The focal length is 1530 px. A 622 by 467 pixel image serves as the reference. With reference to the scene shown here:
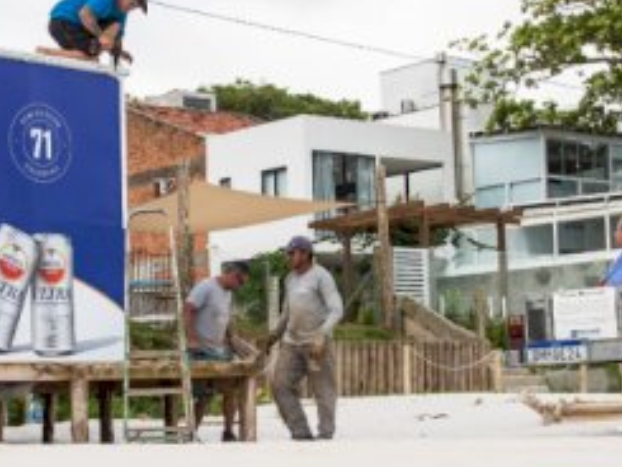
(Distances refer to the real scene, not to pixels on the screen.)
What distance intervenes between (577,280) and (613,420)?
1693 centimetres

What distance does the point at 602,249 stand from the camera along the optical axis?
34948 mm

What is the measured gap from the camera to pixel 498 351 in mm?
23669

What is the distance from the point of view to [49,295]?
10.4 m

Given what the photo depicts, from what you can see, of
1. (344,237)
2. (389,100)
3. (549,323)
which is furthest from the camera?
(389,100)

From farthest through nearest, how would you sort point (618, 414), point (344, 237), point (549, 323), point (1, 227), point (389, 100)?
point (389, 100)
point (344, 237)
point (618, 414)
point (549, 323)
point (1, 227)

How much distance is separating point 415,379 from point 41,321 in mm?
14420

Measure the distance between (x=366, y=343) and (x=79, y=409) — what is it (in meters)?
14.1

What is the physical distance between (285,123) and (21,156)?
28.9 meters

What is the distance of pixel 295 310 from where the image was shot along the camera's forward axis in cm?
1158

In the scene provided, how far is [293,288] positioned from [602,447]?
3860 millimetres

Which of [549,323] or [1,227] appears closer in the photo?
[1,227]

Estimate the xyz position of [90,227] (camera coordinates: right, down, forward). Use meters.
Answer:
(-1.56, -0.04, 10.75)

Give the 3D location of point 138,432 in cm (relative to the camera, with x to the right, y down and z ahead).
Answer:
(-136, 157, 1200)

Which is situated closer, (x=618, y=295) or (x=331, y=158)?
(x=618, y=295)

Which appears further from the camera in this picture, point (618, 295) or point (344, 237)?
point (344, 237)

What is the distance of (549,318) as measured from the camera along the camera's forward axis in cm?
1244

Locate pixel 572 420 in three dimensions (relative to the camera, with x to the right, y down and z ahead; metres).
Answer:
(2.54, 1.83, 15.37)

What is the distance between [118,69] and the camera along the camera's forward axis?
1118cm

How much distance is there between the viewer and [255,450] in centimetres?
747

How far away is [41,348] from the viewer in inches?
406

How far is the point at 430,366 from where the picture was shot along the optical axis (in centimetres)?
2462

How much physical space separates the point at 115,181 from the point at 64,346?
4.43 ft
